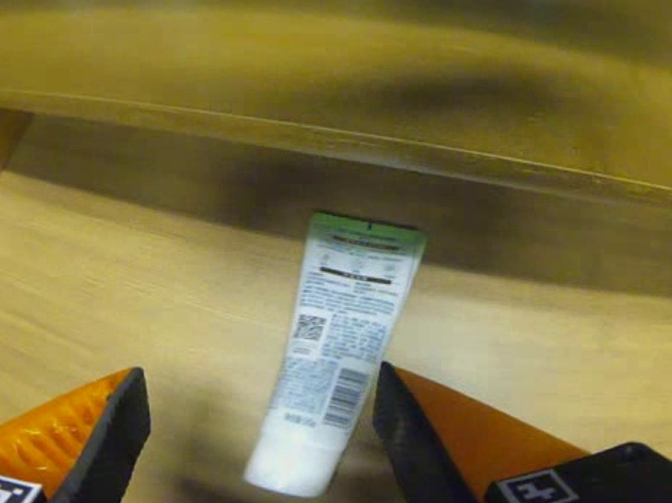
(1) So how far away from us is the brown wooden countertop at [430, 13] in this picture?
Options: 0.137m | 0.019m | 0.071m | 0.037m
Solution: 0.137m
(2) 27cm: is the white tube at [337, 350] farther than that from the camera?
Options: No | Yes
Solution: No
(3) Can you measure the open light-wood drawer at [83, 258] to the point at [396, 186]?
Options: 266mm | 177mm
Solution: 177mm
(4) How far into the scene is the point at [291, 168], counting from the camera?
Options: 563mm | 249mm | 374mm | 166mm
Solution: 249mm
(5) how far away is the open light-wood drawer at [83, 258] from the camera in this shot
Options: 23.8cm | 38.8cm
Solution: 23.8cm
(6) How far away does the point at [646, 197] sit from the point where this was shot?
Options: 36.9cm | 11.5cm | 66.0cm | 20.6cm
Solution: 11.5cm
